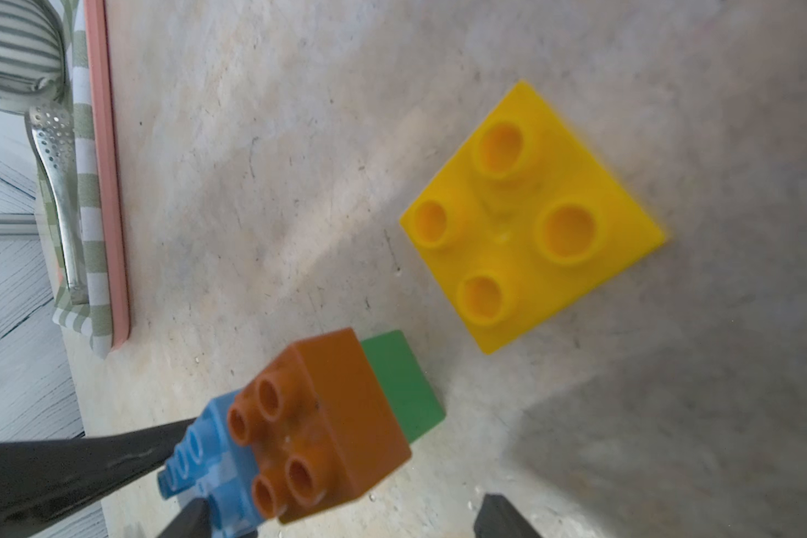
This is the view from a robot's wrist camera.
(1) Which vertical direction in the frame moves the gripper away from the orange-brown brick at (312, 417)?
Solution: down
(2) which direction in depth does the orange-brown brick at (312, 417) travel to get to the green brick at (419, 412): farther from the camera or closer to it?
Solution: farther
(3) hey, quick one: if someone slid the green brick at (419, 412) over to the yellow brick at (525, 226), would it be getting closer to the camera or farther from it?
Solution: closer
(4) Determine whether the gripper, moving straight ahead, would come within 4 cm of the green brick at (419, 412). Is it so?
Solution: Yes.
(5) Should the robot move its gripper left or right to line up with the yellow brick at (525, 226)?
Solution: right
